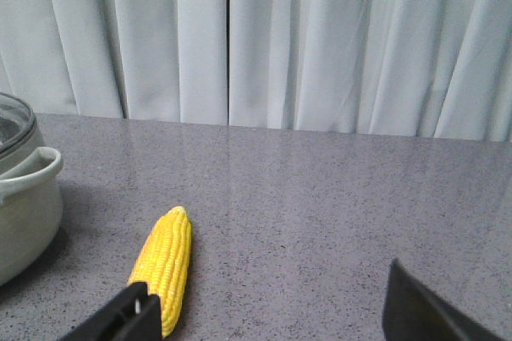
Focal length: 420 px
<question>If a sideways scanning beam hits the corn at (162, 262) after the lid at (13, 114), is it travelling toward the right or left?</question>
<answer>Right</answer>
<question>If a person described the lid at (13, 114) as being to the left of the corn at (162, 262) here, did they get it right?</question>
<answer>Yes</answer>
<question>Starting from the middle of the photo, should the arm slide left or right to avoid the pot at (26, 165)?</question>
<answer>Right</answer>
